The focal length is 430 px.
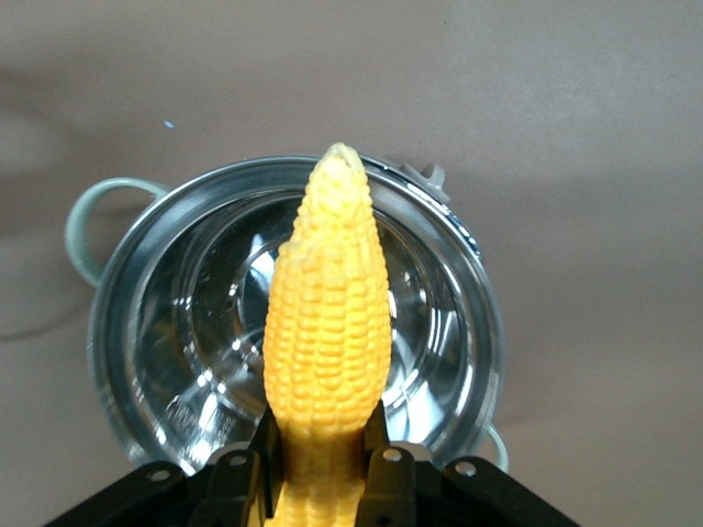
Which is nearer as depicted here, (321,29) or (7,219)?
(321,29)

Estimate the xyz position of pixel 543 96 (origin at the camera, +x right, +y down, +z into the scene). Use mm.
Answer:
(151, -135, 337)

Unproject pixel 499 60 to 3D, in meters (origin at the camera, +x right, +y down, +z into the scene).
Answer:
(0.114, -0.161, 0.332)

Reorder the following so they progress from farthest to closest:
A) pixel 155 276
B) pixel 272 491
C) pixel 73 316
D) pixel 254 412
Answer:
pixel 73 316, pixel 254 412, pixel 155 276, pixel 272 491

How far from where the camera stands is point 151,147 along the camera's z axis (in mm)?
347

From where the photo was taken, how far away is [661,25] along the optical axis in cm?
32.6

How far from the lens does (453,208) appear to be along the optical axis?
0.356 m

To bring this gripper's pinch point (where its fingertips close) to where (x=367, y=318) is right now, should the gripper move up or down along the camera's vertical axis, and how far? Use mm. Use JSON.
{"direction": "up", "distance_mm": 43}

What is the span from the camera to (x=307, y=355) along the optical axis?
130mm

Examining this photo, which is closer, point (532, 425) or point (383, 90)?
point (383, 90)

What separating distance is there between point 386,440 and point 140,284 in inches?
6.69

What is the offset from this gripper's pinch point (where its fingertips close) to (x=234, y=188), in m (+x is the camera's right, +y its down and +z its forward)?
(-0.052, -0.100, 0.059)

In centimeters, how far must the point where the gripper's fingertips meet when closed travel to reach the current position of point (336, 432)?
3.0

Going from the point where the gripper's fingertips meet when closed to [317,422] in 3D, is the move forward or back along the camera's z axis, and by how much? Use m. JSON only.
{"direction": "back", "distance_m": 0.030}

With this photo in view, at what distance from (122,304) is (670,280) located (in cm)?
42.5

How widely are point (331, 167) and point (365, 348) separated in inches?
2.29

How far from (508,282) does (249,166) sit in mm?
249

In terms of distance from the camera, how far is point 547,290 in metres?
0.369

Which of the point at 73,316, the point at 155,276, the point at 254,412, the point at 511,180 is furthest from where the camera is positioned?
the point at 73,316

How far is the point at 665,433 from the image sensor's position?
1.300 ft

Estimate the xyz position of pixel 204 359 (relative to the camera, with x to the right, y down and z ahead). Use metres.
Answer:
(-0.112, 0.071, 0.317)

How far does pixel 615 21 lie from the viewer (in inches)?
12.82

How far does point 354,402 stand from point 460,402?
0.476 ft

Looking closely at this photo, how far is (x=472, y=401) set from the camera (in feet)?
0.828

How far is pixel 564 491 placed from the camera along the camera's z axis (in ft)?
1.344

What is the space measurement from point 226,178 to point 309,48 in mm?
170
